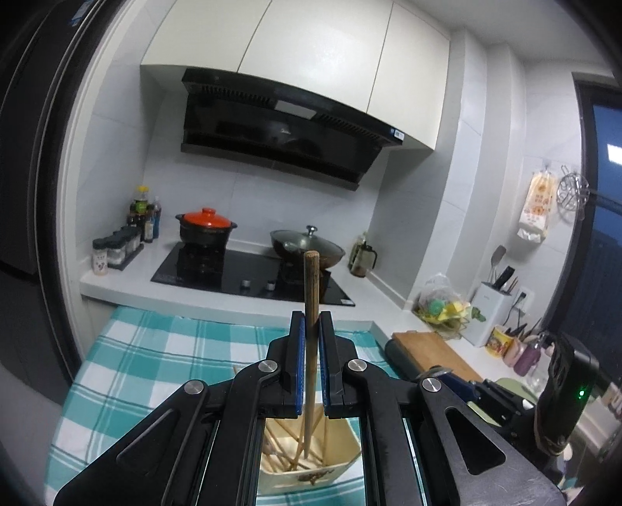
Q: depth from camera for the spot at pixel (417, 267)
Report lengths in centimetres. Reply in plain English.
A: The camera is separated from the spot at pixel (417, 267) by 95.8 centimetres.
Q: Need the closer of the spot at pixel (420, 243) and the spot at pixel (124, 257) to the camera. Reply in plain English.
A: When the spot at pixel (420, 243) and the spot at pixel (124, 257) are compared by distance to the camera, the closer is the spot at pixel (124, 257).
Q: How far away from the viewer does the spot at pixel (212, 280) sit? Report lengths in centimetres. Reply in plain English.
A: As far as I can tell, the spot at pixel (212, 280) is 78.6 centimetres from the camera.
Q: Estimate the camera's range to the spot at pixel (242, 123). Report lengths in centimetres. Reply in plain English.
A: The spot at pixel (242, 123) sits 84.8 centimetres from the camera.
